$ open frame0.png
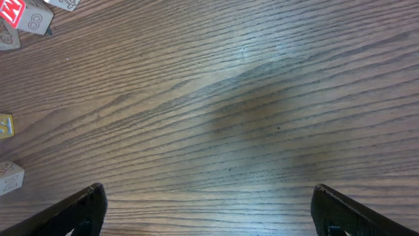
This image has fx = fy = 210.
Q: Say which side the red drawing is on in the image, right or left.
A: left
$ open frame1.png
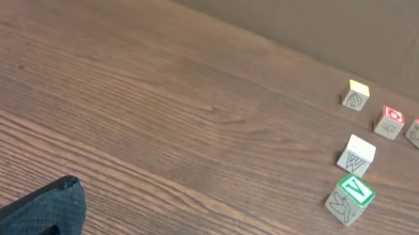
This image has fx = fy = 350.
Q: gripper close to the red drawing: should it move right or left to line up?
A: right
